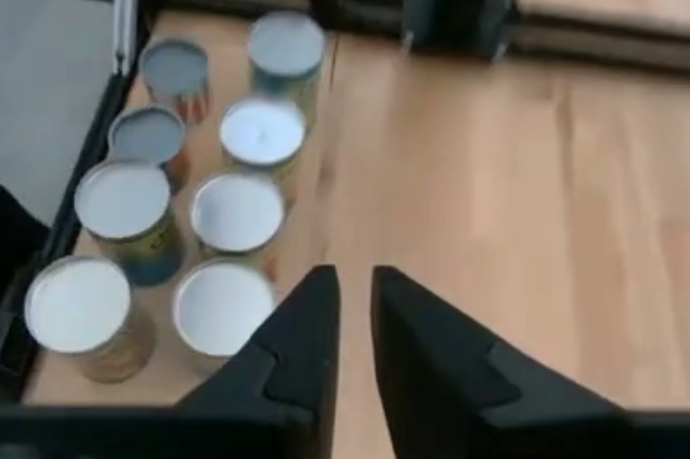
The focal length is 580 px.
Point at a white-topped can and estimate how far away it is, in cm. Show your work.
Location: (263, 128)
Edges: (221, 140), (298, 152)
Size in the image = sqrt((298 - 221)^2 + (152 - 140)^2) = 78 px
Physical size ≈ 5.9 cm
Depth = focal length * physical size / size in the image = 580 * 5.9 / 78 = 43.9 cm
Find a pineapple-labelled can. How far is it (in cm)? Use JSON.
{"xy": [125, 213], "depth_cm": 41.0}
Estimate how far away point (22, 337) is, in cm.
46.1
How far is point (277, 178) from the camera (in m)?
0.442
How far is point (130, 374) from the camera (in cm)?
44.1
